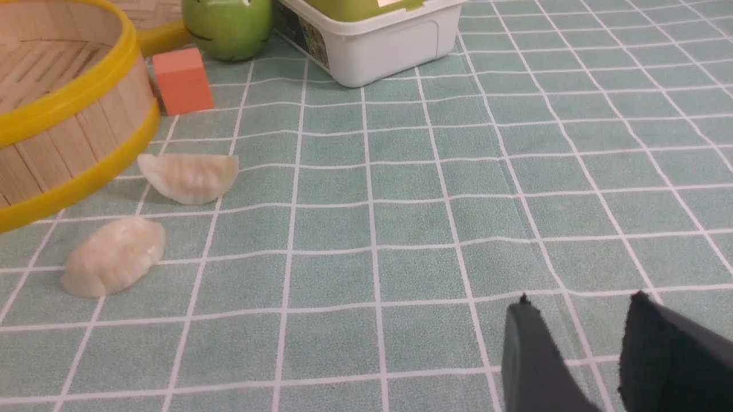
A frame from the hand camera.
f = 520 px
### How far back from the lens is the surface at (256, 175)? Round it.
35 centimeters

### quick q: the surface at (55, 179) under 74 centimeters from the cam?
yes

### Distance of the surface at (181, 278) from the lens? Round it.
28 centimeters

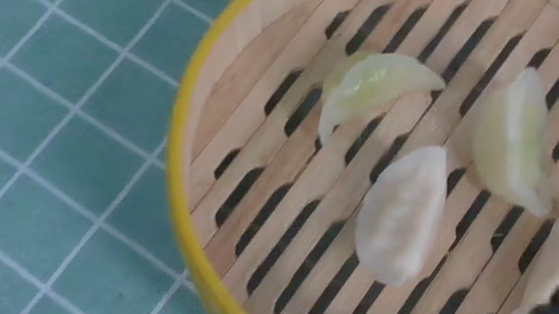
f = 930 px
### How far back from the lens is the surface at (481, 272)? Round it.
39 centimeters

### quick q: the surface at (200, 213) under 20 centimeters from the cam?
no

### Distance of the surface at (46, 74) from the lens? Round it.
47 centimeters

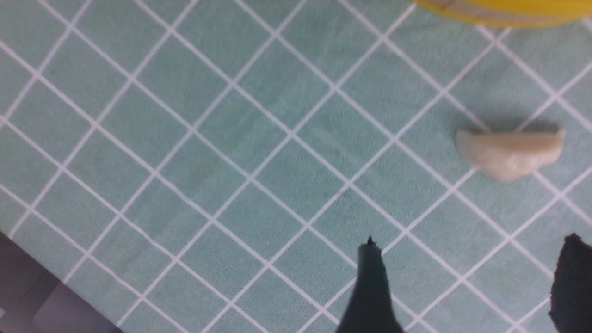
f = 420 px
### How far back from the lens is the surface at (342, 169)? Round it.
26 centimeters

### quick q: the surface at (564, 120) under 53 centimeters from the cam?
yes

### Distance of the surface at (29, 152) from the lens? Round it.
28 centimeters

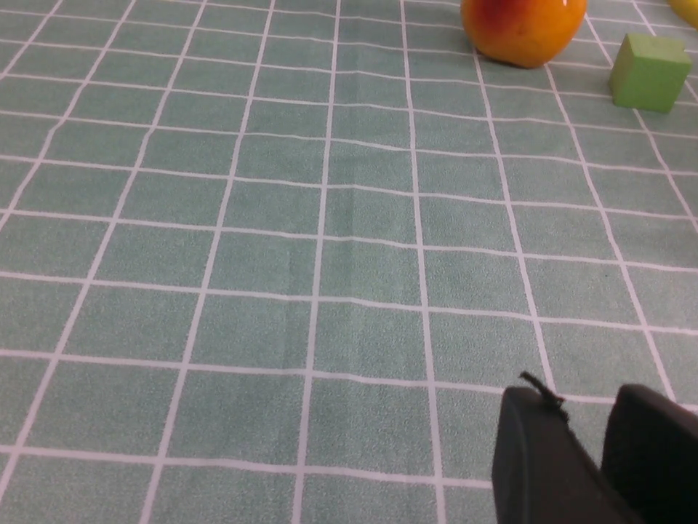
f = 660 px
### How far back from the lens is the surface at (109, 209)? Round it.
31 centimeters

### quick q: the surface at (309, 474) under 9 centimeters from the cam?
no

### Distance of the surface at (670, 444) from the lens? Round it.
10 centimeters

